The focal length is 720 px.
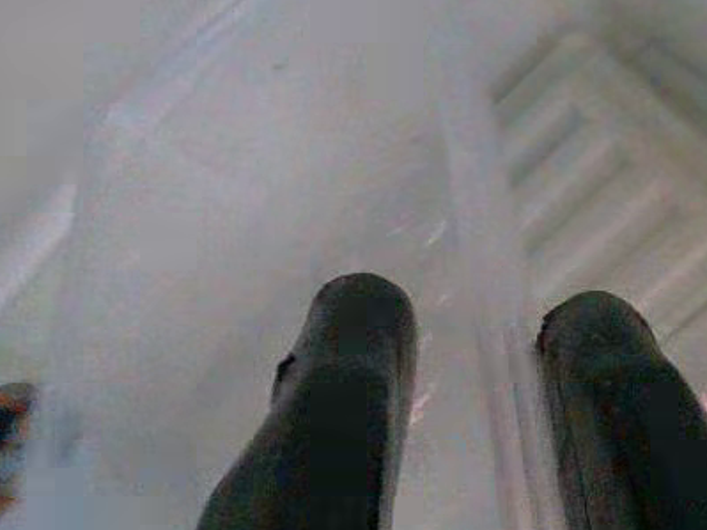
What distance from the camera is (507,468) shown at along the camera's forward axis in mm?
89

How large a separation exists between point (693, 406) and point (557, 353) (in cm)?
1.9

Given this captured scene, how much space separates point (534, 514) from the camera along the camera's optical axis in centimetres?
8.5

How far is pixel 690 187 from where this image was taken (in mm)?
302

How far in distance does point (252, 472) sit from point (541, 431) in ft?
0.140

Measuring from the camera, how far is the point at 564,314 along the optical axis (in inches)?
3.60

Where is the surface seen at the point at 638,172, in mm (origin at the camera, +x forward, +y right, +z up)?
(317, 130, 42)

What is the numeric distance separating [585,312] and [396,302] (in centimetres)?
2.4

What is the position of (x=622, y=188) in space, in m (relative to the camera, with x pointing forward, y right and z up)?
(0.319, 0.124, 0.035)

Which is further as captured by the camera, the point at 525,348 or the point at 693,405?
the point at 525,348

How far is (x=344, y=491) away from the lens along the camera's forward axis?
6.1cm

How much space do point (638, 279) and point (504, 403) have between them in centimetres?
23.7

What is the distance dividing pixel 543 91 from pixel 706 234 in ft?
0.347

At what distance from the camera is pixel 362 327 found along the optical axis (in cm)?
8.6

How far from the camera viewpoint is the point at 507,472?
3.49 inches

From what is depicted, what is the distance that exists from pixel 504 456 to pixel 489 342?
1.7 centimetres

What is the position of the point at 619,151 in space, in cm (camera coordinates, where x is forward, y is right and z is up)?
(32.1, 12.3, 5.2)

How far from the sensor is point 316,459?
0.063m

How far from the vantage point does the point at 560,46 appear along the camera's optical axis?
1.136ft
